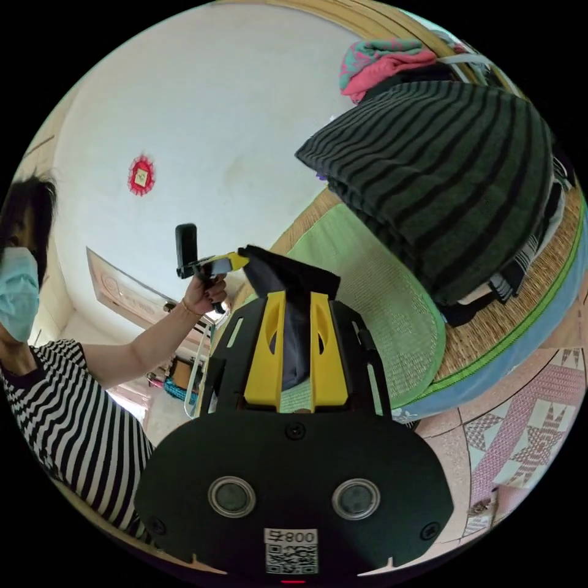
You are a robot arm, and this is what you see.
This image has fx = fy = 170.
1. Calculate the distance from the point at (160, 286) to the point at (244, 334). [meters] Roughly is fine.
1.8m
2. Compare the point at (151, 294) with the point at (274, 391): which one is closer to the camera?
the point at (274, 391)
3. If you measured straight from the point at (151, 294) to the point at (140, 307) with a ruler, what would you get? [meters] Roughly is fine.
0.5m
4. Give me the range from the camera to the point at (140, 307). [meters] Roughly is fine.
1.7m
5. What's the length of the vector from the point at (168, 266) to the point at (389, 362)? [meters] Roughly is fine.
1.6m
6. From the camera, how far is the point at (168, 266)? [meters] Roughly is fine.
1.2m
